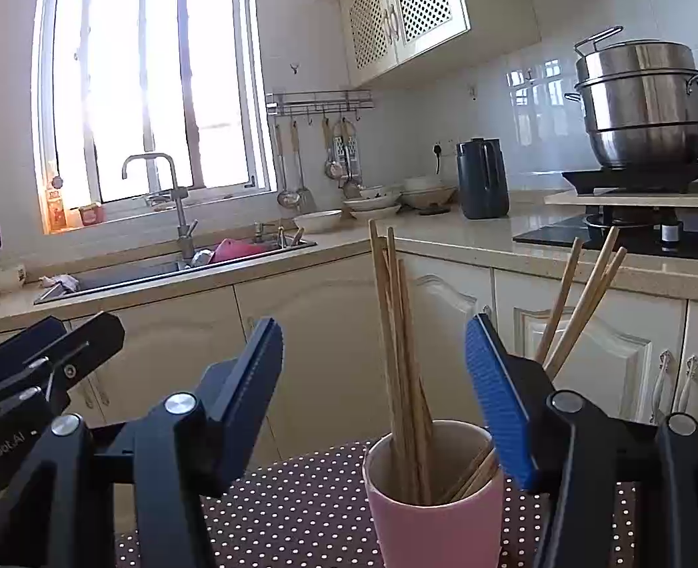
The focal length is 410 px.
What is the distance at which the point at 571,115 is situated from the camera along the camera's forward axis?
1.07 m

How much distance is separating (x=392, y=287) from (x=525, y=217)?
88.0cm

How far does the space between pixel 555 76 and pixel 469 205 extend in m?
0.53

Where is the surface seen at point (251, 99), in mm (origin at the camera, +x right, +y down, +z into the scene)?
(-407, -728, 1503)

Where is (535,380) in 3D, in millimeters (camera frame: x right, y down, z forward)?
(44, 25, 91)

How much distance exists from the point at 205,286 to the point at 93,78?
107.9 cm

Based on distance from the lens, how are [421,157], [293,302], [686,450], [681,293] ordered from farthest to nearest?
1. [421,157]
2. [293,302]
3. [681,293]
4. [686,450]

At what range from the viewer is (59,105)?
1.21 m

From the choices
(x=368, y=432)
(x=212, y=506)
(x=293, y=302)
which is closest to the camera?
(x=212, y=506)

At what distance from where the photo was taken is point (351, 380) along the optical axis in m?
1.16

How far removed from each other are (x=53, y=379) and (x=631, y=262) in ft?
2.18

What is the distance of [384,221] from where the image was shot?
144.8 centimetres

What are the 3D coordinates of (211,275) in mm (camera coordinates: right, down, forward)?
(-329, -12, 944)

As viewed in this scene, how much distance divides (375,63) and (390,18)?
213 mm

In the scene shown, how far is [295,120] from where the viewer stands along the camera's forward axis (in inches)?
60.18

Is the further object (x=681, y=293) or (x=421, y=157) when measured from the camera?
(x=421, y=157)

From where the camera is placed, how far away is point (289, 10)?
4.672 ft

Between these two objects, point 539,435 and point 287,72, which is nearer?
point 539,435

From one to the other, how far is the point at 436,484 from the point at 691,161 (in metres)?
0.77

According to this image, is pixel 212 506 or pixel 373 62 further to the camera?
pixel 373 62

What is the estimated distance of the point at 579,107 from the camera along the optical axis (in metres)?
1.03

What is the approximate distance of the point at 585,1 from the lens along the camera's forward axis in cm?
84.8

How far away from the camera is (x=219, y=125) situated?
150.9 centimetres
